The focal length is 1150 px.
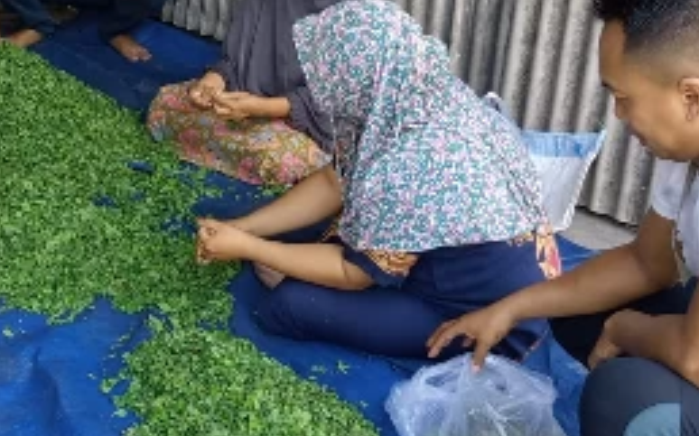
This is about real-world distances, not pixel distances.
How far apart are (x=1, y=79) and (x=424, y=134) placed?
2.04 metres

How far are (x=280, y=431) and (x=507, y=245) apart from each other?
73cm

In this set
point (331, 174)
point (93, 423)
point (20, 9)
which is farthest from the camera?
point (20, 9)

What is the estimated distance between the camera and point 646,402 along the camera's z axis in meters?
2.15

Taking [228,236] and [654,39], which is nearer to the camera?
[654,39]

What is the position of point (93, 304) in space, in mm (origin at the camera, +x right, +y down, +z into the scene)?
(-708, 243, 3161)

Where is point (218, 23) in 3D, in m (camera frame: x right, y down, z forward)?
(-0.66, -0.99, 5.75)

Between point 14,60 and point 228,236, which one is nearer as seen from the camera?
point 228,236

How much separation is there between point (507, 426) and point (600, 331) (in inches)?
11.4

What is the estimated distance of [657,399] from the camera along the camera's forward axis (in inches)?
84.4

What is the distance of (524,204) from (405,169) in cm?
33

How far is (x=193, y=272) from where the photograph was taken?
3344 mm

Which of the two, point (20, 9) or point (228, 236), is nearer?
point (228, 236)

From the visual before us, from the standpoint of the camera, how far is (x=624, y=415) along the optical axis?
7.12 feet

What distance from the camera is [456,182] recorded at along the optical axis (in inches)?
109

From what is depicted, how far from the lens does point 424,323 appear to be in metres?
2.96

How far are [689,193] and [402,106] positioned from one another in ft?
2.51

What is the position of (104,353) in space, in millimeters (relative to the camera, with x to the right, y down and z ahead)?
(-632, 351, 2956)

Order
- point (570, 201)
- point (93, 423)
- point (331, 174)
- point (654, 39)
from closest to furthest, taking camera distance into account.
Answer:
point (654, 39) < point (93, 423) < point (331, 174) < point (570, 201)

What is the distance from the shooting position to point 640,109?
6.87ft

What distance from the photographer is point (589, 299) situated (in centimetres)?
255

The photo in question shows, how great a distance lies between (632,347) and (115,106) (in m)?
2.68

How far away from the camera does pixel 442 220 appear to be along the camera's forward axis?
275 centimetres
